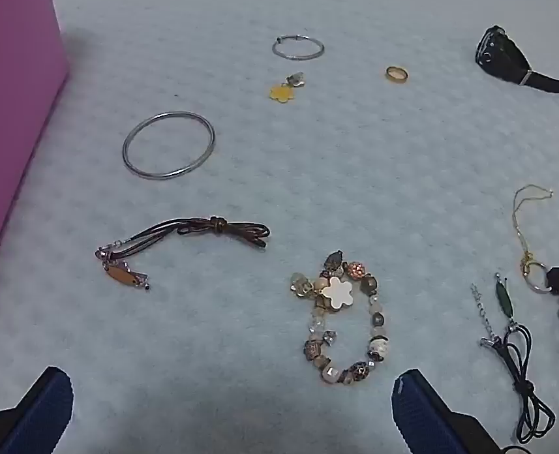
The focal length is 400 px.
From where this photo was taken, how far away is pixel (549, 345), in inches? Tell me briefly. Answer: From the lens, pixel (549, 345) is about 8.8 in away.
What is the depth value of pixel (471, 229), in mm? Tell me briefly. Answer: Pixel (471, 229) is at a depth of 269 mm.
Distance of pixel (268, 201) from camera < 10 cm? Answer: no
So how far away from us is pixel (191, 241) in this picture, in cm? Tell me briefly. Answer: The distance between the lens and pixel (191, 241) is 24.9 cm.
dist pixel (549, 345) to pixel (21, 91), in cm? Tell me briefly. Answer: Pixel (549, 345) and pixel (21, 91) sit about 43.1 cm from each other.
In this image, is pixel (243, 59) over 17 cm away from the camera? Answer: yes
